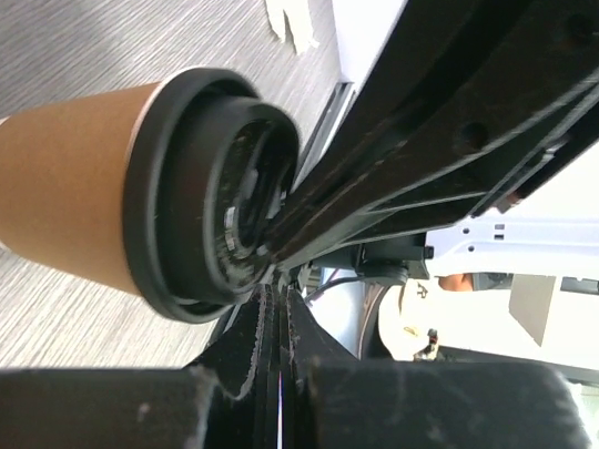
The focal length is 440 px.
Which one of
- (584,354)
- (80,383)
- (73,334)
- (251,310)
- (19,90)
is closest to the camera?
(80,383)

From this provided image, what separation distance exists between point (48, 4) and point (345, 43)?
0.518 meters

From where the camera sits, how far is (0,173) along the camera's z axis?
0.148 m

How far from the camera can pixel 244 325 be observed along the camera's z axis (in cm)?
10.3

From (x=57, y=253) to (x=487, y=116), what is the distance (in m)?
0.139

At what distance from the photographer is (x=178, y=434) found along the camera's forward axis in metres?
0.030

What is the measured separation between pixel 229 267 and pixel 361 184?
50mm

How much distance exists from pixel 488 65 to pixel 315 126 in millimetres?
441

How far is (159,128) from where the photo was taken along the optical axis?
0.387 feet

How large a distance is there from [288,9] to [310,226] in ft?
1.139

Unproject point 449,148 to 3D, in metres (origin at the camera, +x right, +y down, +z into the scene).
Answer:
(0.042, -0.022, 0.125)

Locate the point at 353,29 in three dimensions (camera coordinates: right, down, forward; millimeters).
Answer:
(77, -279, 632)

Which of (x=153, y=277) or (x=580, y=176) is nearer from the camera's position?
(x=153, y=277)

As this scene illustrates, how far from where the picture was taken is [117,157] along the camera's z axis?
120mm

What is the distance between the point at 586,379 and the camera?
3.418 metres

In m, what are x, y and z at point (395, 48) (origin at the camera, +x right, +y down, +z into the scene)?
(0.028, -0.052, 0.130)

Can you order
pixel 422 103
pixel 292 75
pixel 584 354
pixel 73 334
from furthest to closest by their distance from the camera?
pixel 584 354, pixel 292 75, pixel 73 334, pixel 422 103

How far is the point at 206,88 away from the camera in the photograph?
135 mm

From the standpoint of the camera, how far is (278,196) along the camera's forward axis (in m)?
0.163

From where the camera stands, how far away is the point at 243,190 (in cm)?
14.7

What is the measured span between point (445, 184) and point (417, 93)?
38 millimetres

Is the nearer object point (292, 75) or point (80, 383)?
point (80, 383)
